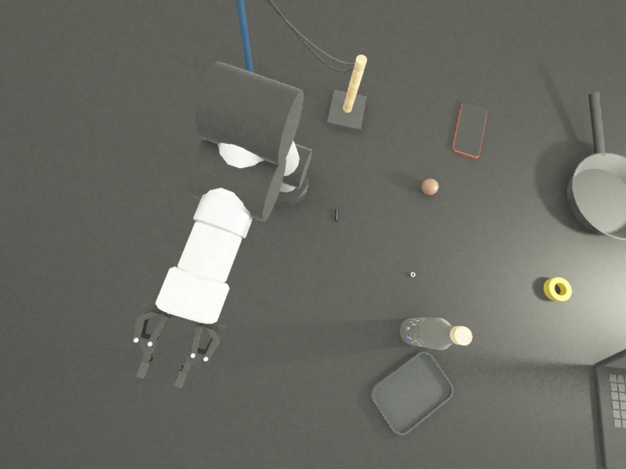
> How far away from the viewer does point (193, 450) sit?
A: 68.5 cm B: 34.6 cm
A
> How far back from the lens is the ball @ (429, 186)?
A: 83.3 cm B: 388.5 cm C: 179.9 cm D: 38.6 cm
A
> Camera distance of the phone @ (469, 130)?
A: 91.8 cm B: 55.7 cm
A
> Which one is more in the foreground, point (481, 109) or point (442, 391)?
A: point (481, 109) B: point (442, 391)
B
